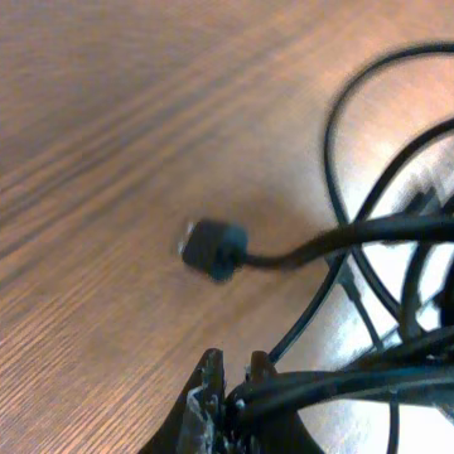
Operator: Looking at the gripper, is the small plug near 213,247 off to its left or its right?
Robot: left
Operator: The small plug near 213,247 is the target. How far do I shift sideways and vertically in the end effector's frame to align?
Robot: 15 mm to the left / 28 mm down
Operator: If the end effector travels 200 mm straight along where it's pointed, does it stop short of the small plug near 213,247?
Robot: no
